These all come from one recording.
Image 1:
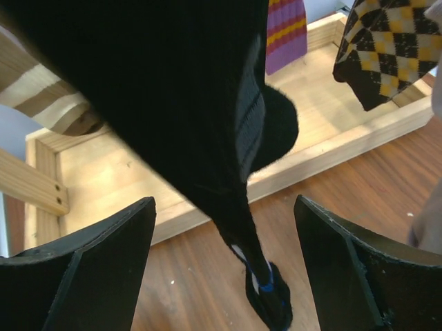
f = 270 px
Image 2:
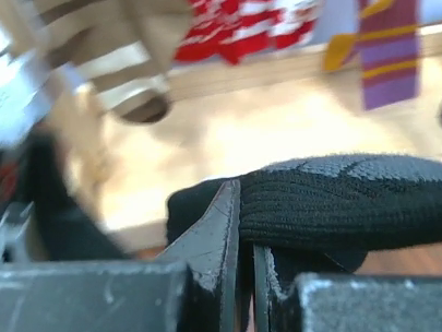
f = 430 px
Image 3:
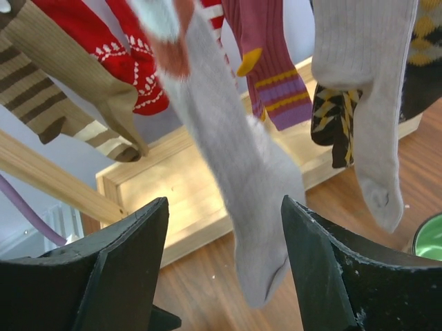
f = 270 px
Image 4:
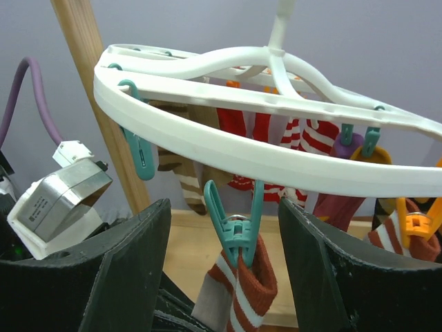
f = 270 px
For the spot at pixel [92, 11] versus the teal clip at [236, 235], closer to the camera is the teal clip at [236, 235].
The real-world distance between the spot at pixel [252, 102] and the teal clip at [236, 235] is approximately 4 in.
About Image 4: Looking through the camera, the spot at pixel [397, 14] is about 18 in away.
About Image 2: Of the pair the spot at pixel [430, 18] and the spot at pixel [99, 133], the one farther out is the spot at pixel [430, 18].
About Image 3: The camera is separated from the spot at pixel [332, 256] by 3 in.
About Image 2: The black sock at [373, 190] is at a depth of 4 in.
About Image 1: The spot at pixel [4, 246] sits 16 in from the camera.
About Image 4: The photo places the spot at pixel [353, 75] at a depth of 21 in.
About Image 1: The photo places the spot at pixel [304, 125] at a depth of 16 in.
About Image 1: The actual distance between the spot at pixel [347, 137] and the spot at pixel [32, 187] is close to 16 in.
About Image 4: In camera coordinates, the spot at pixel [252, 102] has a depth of 9 in.
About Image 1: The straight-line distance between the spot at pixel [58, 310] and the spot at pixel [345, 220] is 4 in.
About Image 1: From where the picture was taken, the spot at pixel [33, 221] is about 14 in away.
